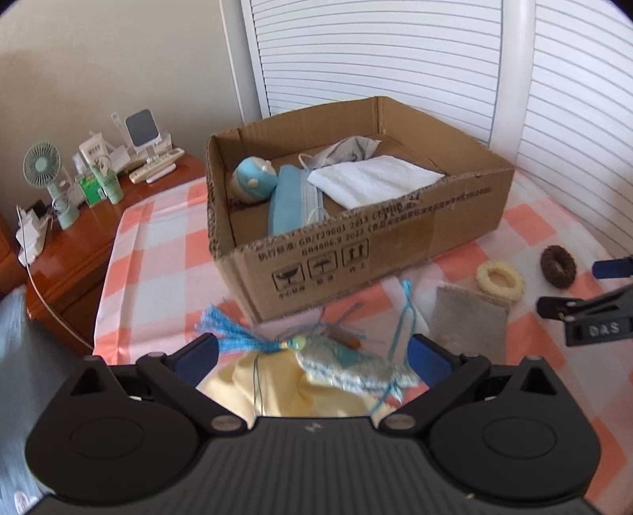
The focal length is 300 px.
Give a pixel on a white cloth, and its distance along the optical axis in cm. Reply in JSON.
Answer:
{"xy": [372, 184], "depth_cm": 28.1}

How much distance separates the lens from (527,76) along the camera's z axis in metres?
0.27

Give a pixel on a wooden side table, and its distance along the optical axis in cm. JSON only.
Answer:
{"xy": [79, 246], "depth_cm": 43.2}

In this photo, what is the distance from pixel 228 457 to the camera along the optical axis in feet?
0.15

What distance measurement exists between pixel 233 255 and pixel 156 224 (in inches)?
9.32

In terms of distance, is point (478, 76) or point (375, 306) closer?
point (375, 306)

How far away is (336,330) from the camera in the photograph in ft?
0.70

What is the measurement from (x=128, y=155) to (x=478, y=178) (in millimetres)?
751

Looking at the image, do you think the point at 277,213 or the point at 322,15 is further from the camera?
the point at 322,15

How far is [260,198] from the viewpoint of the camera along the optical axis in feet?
0.96

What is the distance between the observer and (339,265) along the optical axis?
205mm

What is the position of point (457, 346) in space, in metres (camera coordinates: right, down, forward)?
(0.094, 0.052, 0.172)

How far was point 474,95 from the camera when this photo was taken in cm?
38.9

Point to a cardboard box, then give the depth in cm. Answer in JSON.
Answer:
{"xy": [467, 221], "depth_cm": 22.6}

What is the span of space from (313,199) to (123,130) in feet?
2.14

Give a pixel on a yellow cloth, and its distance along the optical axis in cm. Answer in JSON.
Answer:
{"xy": [276, 384], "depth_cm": 16.4}

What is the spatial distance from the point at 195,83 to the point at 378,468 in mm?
977

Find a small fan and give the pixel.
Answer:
[43, 166]

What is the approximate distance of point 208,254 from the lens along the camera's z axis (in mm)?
288

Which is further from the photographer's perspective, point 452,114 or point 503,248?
point 452,114

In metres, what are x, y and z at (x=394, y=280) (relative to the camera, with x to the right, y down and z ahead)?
(0.067, 0.012, 0.238)

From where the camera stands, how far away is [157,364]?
8.3 centimetres

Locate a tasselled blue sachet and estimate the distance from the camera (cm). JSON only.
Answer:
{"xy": [344, 363], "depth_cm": 15.9}
